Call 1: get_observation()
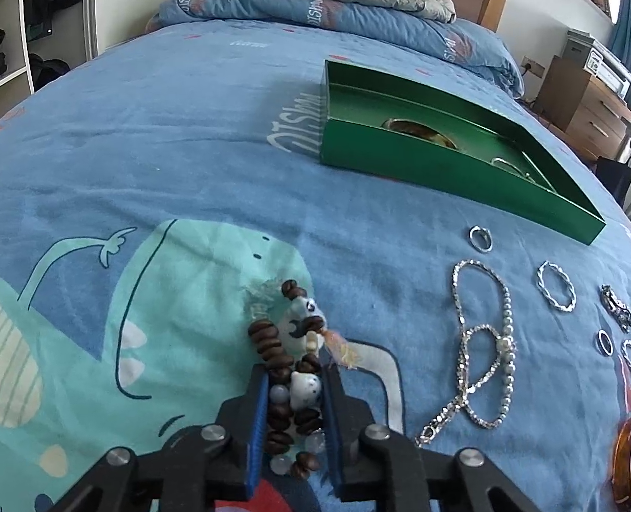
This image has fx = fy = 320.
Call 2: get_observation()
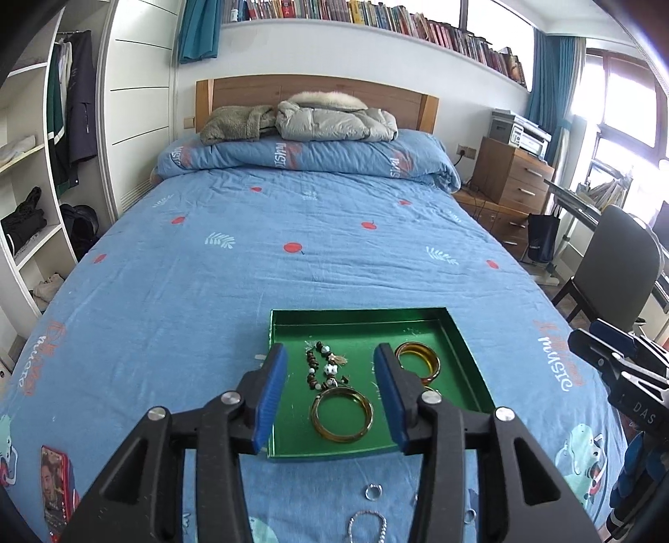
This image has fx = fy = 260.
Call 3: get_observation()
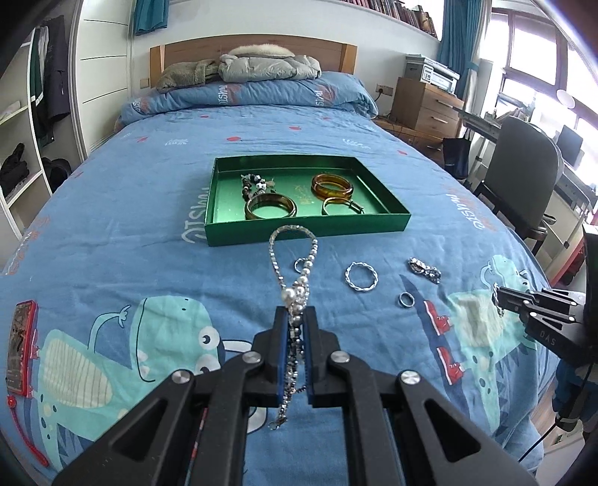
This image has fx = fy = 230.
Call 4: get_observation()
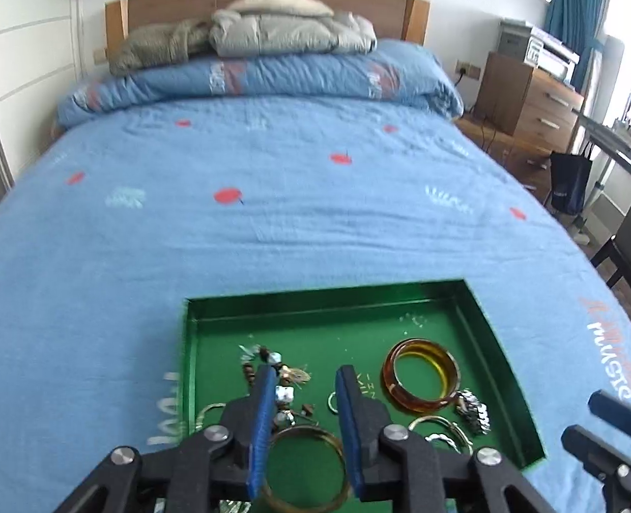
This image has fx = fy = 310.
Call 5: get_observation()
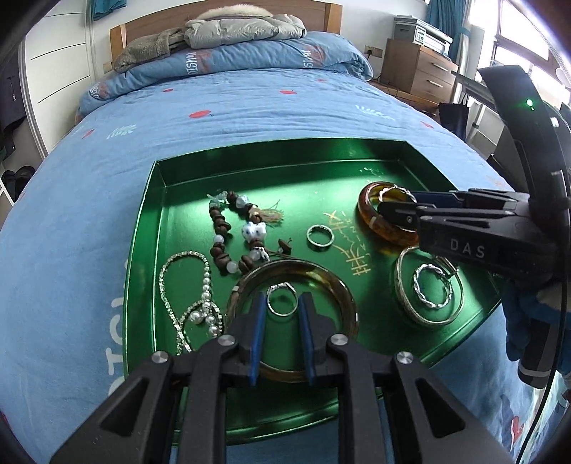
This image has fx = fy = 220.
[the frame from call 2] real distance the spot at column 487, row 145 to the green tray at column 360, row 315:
1835 millimeters
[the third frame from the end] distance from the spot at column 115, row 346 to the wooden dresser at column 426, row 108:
2049 millimeters
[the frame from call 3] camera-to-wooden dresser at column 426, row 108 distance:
1308 millimeters
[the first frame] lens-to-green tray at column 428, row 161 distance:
204 millimeters
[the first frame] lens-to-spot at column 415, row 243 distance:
177 millimeters
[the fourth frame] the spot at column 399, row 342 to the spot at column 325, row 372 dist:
75 millimeters
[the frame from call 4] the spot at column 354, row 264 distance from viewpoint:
376 millimeters
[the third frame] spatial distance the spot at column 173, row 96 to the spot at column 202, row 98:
175 millimeters
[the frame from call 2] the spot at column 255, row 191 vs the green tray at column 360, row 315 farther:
the spot at column 255, row 191
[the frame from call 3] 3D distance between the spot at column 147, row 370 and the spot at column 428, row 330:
305 millimeters
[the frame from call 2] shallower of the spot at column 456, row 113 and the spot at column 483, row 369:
the spot at column 483, row 369
